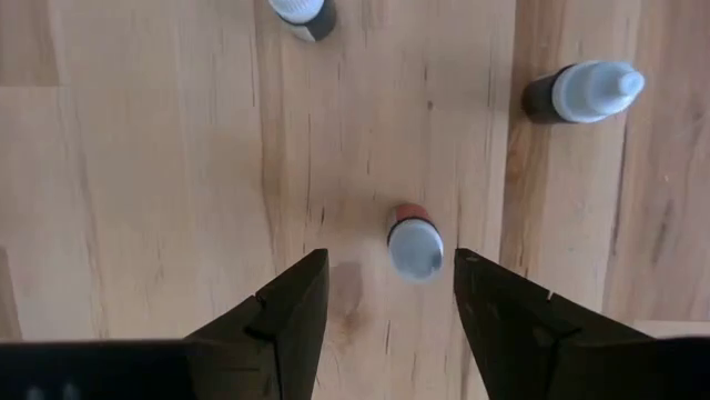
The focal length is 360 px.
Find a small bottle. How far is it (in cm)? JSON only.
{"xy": [575, 96], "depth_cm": 10.4}
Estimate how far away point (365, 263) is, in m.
0.152
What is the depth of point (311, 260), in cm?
9.5
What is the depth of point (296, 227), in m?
0.152
